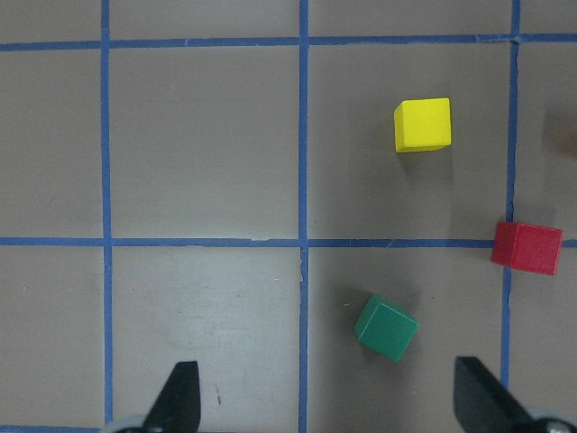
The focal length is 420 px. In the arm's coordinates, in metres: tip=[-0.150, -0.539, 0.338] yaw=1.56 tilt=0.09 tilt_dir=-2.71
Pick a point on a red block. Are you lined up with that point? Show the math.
Red block: pixel (526, 247)
Spot straight below the gripper: (312, 257)
Offset right in the picture ≈ 0.225 m
Offset up in the picture ≈ 0.016 m
Picture right, in the arm's axes = (cos(yaw), sin(yaw)) = (cos(1.56), sin(1.56)) = (0.011, 1.000)
Picture up, in the arm's axes = (-sin(yaw), cos(yaw)) = (-1.000, 0.011)
Move = offset right · picture right + offset up · picture up = 0.225 · (0.011, 1.000) + 0.016 · (-1.000, 0.011) = (-0.014, 0.225) m
Goal = tip + move = (-0.150, -0.539) + (-0.014, 0.225) = (-0.164, -0.314) m
Distance to move = √((-0.014)² + 0.225²) = 0.225 m
Lined up (within 0.02 m)? 0.225 ≥ 0.02, so no
